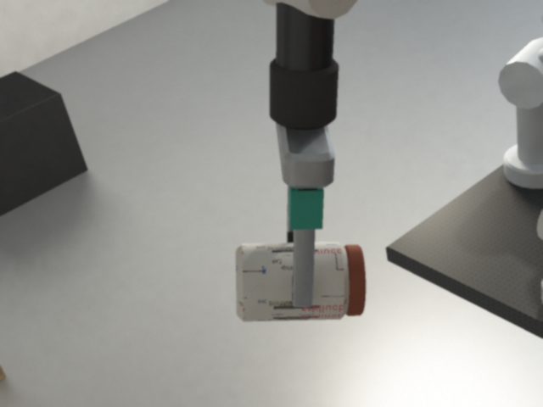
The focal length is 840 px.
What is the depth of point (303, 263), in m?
0.70
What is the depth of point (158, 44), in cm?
423.0
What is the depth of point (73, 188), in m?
3.15
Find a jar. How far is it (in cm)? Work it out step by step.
Pixel: (276, 281)
Opposite edges: (235, 282), (364, 280)
Size in pixels = √((364 - 235)² + (282 - 280)²) = 129 px
Real size ≈ 11.3 cm
Depth = focal length · real size / size in pixels = 840 · 11.3 / 129 = 73.6 cm
